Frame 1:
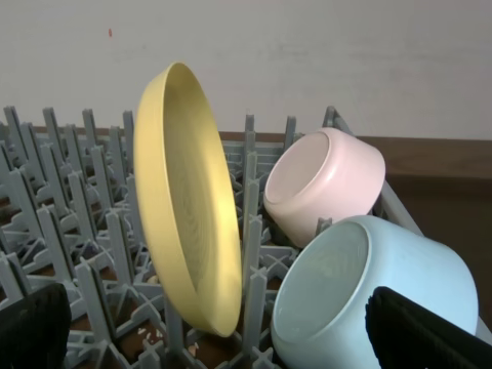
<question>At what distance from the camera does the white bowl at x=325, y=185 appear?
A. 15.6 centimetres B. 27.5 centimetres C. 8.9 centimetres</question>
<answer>B</answer>
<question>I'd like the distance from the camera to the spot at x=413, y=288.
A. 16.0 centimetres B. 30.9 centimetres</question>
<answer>A</answer>
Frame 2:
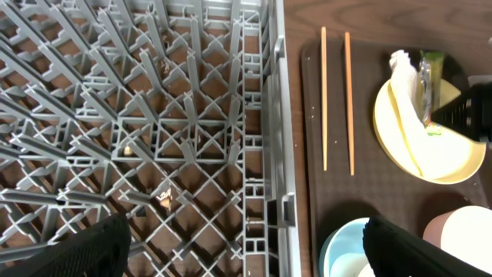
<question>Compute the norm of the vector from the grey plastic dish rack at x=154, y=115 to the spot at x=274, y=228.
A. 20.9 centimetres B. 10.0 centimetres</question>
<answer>A</answer>
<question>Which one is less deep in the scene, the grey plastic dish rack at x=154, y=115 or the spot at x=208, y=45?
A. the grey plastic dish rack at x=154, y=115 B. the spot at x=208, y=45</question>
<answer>A</answer>
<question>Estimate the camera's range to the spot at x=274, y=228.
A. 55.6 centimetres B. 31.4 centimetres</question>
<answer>B</answer>
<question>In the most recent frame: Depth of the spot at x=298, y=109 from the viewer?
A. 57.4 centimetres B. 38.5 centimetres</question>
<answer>B</answer>
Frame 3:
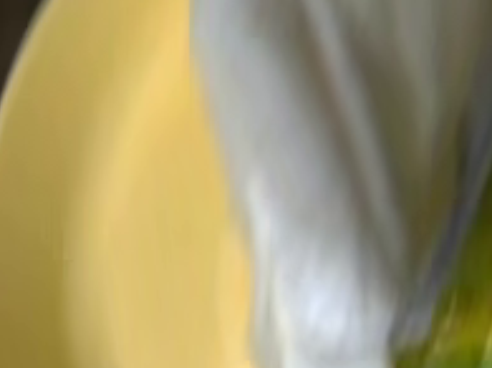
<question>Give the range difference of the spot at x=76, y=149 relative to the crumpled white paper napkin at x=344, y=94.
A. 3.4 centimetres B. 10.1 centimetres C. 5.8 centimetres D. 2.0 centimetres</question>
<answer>A</answer>
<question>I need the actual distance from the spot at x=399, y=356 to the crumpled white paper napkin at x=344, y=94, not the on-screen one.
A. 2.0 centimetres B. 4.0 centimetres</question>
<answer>B</answer>
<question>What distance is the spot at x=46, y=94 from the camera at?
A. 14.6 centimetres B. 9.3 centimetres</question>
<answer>A</answer>
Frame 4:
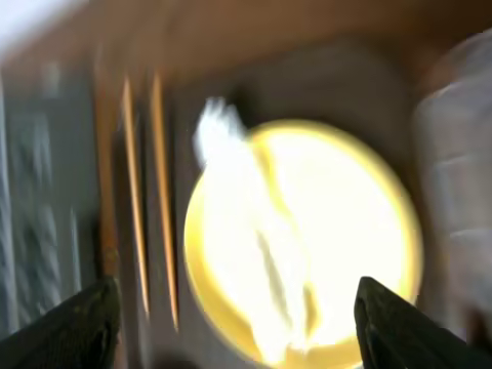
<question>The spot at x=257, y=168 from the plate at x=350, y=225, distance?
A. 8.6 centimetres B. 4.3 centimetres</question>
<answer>A</answer>
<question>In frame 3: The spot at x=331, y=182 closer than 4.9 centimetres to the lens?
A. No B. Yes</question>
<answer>A</answer>
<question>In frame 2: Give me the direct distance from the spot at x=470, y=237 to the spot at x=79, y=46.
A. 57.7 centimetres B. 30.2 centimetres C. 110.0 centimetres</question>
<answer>A</answer>
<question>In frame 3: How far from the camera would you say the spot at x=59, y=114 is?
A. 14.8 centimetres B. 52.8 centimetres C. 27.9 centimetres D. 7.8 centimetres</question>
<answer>A</answer>
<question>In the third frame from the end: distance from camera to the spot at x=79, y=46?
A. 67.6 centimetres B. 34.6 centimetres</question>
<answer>B</answer>
